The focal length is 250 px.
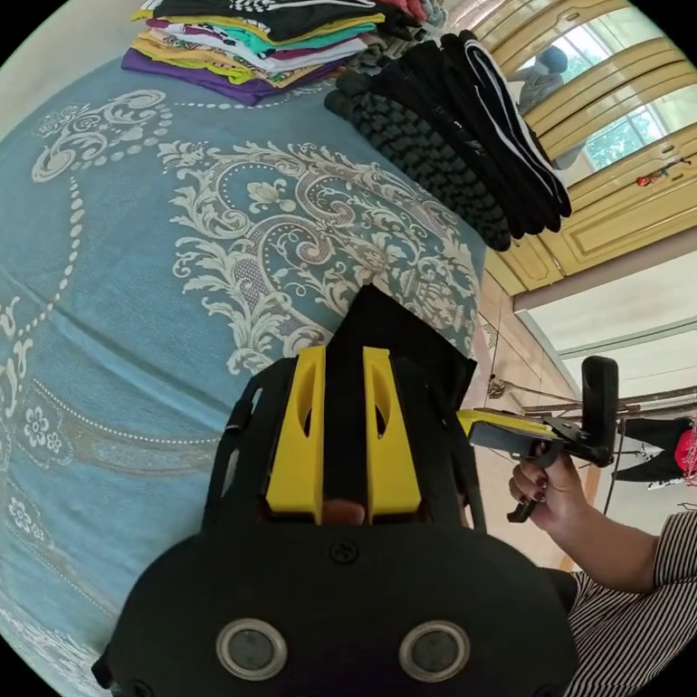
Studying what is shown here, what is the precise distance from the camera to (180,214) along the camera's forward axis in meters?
0.18

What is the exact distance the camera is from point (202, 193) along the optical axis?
193mm

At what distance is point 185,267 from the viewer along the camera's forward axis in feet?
0.58

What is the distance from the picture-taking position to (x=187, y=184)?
188 millimetres

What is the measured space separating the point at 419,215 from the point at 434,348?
0.18 metres

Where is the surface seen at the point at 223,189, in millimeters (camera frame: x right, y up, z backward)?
(-121, 156, -203)

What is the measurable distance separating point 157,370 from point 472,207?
0.44 metres

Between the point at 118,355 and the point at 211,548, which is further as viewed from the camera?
the point at 118,355

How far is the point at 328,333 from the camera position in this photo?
0.713 ft

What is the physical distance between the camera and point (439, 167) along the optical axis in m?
0.30

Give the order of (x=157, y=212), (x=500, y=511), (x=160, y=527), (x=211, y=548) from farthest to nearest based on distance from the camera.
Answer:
(x=500, y=511), (x=157, y=212), (x=160, y=527), (x=211, y=548)

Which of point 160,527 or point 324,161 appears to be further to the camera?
point 324,161

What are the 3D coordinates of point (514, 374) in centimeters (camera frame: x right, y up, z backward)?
(89.9, -13.0, -119.7)

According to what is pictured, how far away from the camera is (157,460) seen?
140 millimetres

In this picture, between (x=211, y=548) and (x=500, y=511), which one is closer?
(x=211, y=548)

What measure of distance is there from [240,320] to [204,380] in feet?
0.18

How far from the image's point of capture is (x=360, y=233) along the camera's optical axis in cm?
25.6

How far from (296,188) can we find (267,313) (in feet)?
0.48

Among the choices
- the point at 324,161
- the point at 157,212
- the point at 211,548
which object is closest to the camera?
the point at 211,548

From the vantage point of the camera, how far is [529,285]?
1.18 m

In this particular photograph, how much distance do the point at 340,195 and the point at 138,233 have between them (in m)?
0.21

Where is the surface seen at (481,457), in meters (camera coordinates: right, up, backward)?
(0.614, -0.495, -1.008)

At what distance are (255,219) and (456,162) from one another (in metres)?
0.28
